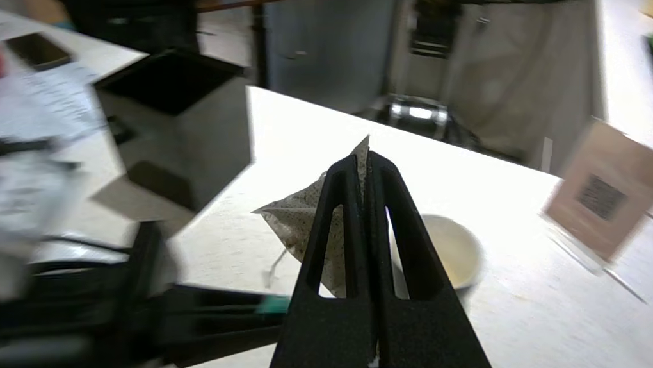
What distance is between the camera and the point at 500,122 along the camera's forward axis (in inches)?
62.59

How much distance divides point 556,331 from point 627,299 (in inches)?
4.19

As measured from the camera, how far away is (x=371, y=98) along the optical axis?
166.6cm

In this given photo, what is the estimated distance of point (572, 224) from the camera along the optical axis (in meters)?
0.51

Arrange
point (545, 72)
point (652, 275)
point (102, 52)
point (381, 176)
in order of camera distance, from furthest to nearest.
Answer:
point (545, 72), point (102, 52), point (652, 275), point (381, 176)

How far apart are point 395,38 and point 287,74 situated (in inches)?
20.37

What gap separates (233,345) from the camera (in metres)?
0.21

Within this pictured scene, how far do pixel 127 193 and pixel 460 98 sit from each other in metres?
1.33

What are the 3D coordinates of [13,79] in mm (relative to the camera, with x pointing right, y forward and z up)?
(-596, 770, 199)

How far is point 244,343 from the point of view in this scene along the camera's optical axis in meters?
0.21

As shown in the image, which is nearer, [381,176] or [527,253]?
[381,176]

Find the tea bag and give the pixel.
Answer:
(301, 224)

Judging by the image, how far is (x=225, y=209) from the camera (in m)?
0.55

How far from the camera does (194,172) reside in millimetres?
494

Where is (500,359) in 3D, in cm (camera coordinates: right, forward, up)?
(17.4, 40.9, -17.7)

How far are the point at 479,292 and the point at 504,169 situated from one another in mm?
236

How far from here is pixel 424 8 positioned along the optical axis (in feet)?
3.82
